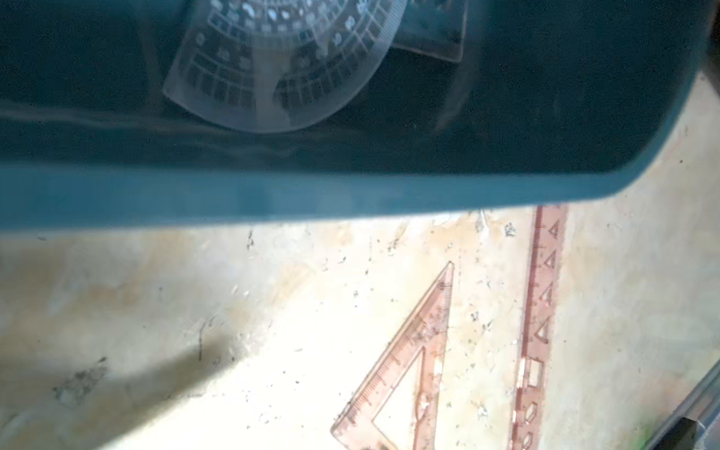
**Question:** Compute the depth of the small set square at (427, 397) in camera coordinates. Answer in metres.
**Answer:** Roughly 0.179 metres

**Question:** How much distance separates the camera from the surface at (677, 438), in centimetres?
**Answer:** Roughly 43.4 centimetres

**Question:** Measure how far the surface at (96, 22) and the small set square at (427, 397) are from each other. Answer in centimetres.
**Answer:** Roughly 18.3 centimetres

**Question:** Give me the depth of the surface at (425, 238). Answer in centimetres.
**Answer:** Roughly 16.6 centimetres

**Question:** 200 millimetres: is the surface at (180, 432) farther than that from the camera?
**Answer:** No

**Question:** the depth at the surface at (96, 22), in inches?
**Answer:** Roughly 3.2 inches

